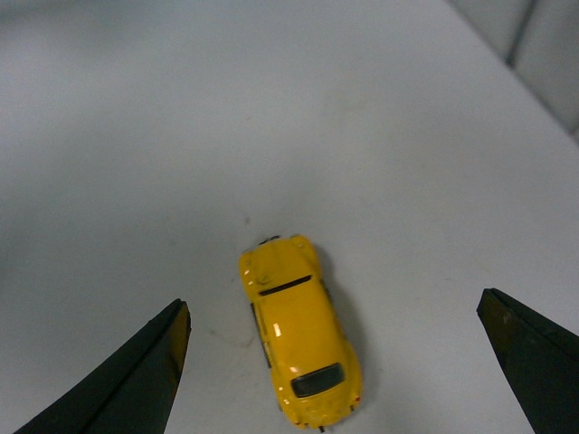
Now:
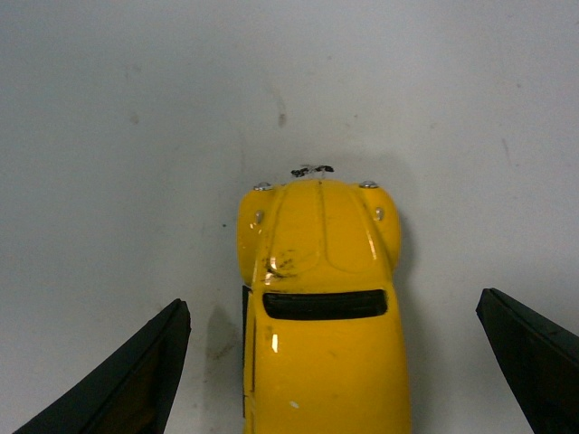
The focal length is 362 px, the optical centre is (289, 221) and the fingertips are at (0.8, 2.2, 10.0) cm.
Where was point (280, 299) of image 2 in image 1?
[266, 291]
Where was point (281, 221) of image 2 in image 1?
[258, 261]
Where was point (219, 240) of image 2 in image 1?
[231, 288]
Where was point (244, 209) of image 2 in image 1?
[240, 263]
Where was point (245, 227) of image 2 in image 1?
[243, 273]
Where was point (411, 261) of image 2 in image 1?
[332, 268]
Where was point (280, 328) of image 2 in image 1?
[267, 298]
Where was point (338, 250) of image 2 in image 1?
[286, 265]
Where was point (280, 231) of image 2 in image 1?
[258, 265]
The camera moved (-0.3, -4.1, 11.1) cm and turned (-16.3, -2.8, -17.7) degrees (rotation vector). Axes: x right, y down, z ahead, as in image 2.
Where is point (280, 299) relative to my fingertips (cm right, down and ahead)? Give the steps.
Same point in image 1: (266, 291)
Lens distortion: small
With the camera's turn undone = (266, 291) rotated by (16.3, 2.8, 17.7) degrees = (280, 181)
Shift in y = 181 - 299 = -118 px
Pixels from centre = 181 - 221 = -40 px
Depth = (focal length × move down - pixels from centre × move ahead) / shift = (362 × (-4.1) - (-40) × 11.1) / (-118) = (-1484.2 - (-444)) / (-118) = -1040.2 / (-118) = 8.8 cm
Right of the camera = (x - centre x) × depth / focal length = (280 - 289) × 8.8 / 362 = -0.2 cm
Down from the camera = (y - centre y) × depth / focal length = (299 - 221) × 8.8 / 362 = 1.9 cm
From the fingertips = (right, down, depth) - fingertips = (-0.2, 1.9, 8.8) - (0.8, 2.2, 10.0) = (-1.0, -0.3, -1.2) cm
Between the fingers? yes
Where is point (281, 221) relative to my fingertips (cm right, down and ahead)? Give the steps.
Same point in image 1: (258, 261)
Lens distortion: small
With the camera's turn undone = (258, 261) rotated by (16.3, 2.8, 17.7) degrees = (281, 150)
Shift in y = 150 - 221 = -71 px
Pixels from centre = 150 - 221 = -71 px
Depth = (focal length × move down - pixels from centre × move ahead) / shift = (362 × (-4.1) - (-71) × 11.1) / (-71) = (-1484.2 - (-788.1)) / (-71) = -696.1 / (-71) = 9.8 cm
Right of the camera = (x - centre x) × depth / focal length = (281 - 289) × 9.8 / 362 = -0.2 cm
Down from the camera = (y - centre y) × depth / focal length = (221 - 221) × 9.8 / 362 = 0.0 cm
From the fingertips = (right, down, depth) - fingertips = (-0.2, 0.0, 9.8) - (0.8, 2.2, 10.0) = (-1.0, -2.2, -0.2) cm
Between the fingers? no
